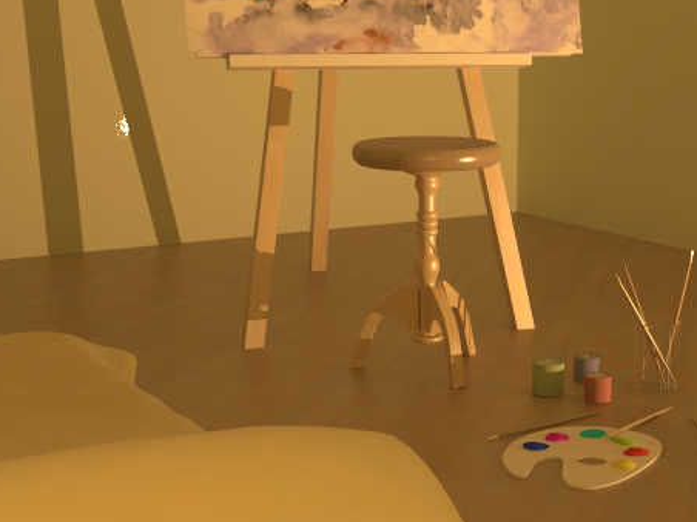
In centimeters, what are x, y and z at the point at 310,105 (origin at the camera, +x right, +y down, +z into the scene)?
(-14, -59, 531)

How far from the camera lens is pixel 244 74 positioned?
5.16 meters

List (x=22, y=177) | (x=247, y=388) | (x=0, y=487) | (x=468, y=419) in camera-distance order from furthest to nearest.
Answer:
(x=22, y=177)
(x=247, y=388)
(x=468, y=419)
(x=0, y=487)

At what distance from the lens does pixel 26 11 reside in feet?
15.6

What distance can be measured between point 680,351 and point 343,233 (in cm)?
210

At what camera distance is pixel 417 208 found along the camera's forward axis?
18.4 ft

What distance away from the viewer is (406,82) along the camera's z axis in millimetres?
5484

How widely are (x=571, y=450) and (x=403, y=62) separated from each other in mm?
1299

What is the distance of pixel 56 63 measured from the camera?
190 inches

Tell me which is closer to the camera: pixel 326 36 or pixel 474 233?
pixel 326 36

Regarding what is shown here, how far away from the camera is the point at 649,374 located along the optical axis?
307 centimetres

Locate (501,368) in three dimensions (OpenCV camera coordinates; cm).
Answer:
(37, 26, 331)

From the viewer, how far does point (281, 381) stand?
10.6ft

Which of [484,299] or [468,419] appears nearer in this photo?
[468,419]

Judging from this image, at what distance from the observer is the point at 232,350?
3.54 metres

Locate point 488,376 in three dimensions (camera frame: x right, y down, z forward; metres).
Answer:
(0.33, 0.28, 3.24)

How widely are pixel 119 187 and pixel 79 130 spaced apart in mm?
246

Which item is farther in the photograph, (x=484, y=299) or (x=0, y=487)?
(x=484, y=299)

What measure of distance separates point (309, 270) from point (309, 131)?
2.95 feet

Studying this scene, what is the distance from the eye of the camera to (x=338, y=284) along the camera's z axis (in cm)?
436

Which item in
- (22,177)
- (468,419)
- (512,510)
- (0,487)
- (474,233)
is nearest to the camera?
(0,487)

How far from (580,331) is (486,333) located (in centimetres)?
26

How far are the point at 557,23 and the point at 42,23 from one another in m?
1.94
